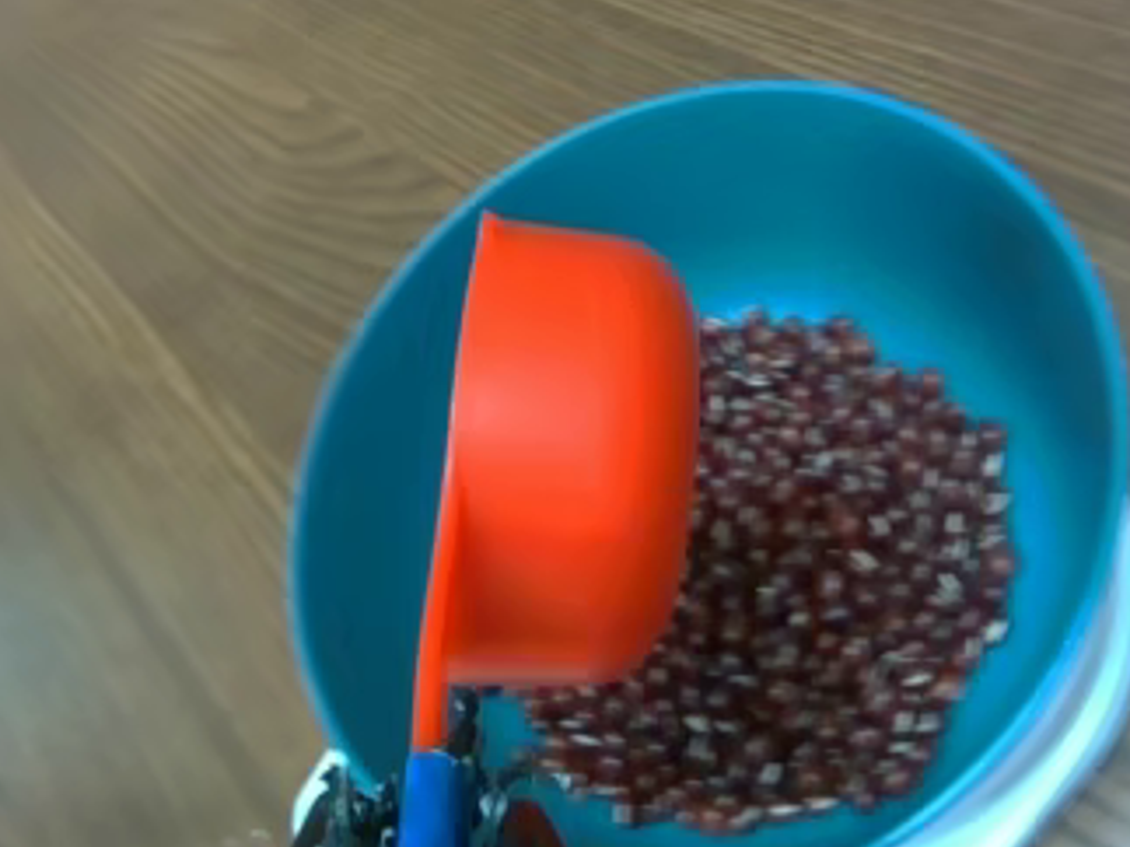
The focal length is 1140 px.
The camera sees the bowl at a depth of 252mm.
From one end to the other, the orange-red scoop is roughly 57mm.
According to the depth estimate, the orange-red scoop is 129mm from the camera.
